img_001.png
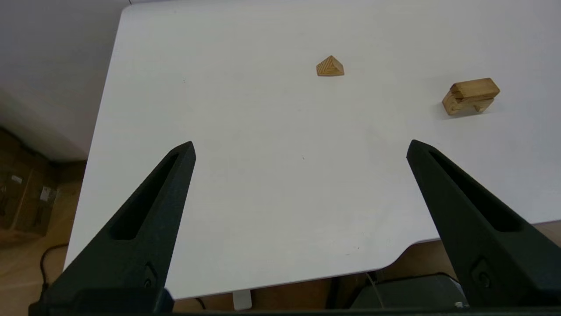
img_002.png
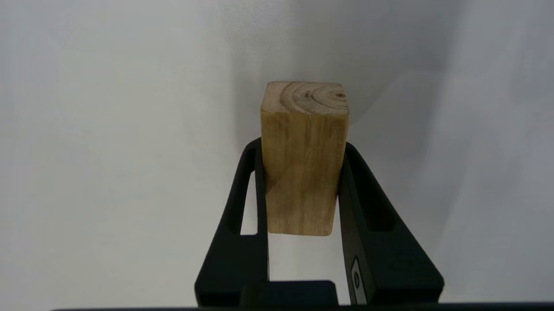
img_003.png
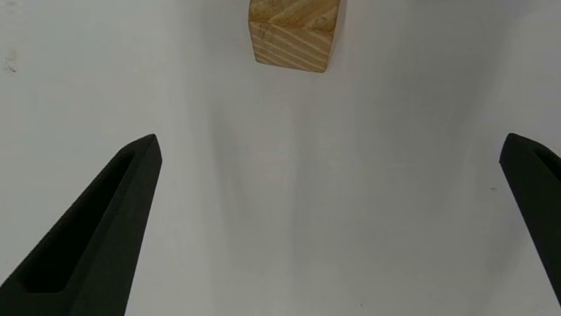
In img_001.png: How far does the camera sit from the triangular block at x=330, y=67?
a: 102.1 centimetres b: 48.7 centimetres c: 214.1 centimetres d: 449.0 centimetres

b: 48.7 centimetres

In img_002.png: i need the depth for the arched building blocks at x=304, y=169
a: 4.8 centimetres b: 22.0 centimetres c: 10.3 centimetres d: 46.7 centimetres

c: 10.3 centimetres

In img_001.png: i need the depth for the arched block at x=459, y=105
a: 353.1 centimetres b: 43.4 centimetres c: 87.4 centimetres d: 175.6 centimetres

b: 43.4 centimetres

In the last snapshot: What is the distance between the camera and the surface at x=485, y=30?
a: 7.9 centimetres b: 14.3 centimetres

b: 14.3 centimetres

